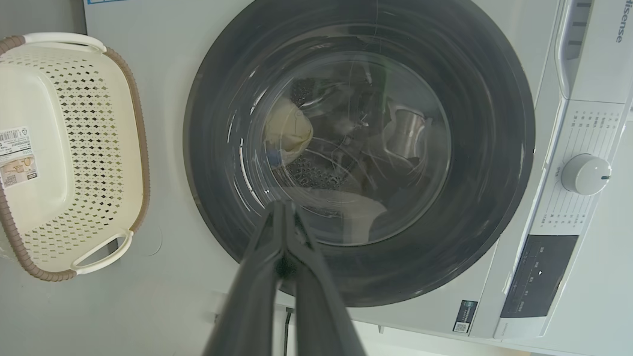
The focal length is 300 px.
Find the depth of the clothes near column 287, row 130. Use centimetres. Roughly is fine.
51 centimetres.
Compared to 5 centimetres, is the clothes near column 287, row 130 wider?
Yes.
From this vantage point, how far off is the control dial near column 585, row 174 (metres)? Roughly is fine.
0.35 metres.
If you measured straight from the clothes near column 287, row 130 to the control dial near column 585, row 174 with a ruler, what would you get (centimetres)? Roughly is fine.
41 centimetres.
